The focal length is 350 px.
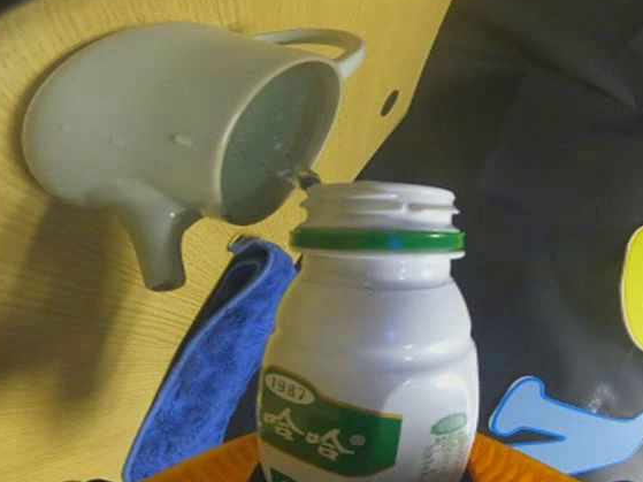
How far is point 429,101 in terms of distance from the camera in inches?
23.90

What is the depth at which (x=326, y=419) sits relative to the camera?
68mm

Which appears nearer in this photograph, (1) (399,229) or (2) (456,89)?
(1) (399,229)

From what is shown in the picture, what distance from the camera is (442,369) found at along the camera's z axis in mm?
70

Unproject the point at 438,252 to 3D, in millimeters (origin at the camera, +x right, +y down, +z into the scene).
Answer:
(27, 2, 77)

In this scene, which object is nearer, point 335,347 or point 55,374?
point 335,347

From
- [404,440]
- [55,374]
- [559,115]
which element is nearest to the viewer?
[404,440]

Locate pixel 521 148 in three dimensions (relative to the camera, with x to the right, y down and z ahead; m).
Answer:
(0.377, -0.231, 0.570)

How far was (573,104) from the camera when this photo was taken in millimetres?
511

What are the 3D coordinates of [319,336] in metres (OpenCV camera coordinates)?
(-0.001, 0.024, 0.075)

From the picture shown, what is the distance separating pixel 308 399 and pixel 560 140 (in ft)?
2.407

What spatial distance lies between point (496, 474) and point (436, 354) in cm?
6.1

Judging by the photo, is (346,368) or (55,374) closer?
(346,368)

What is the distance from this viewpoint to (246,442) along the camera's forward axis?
110 millimetres

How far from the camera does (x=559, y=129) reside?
53.8cm

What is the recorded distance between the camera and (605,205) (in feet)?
1.722

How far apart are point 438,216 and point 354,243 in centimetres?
2.3

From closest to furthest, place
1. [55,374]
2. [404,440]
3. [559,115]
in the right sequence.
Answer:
1. [404,440]
2. [55,374]
3. [559,115]

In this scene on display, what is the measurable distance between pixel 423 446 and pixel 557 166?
2.287 feet

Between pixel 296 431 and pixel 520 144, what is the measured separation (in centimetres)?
69.3

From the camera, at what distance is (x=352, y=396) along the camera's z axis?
6.7 cm

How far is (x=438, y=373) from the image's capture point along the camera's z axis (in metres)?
0.070

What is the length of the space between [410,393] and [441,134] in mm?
646
